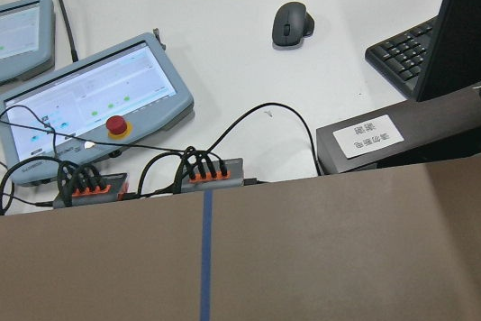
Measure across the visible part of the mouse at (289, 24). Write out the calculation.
Physical size: about 7.6 cm
Opposite edges: (273, 24), (313, 24)
Size in the image = 313 - 273 = 40 px
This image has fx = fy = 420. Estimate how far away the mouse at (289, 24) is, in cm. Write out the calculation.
Distance from the camera = focal length * physical size / size in the image = 420 * 7.6 / 40 = 79.8 cm
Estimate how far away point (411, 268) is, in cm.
41.3
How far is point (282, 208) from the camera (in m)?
0.461
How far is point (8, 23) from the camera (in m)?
0.821
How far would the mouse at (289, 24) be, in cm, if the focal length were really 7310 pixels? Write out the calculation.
Distance from the camera = focal length * physical size / size in the image = 7310 * 7.6 / 40 = 1388.9 cm
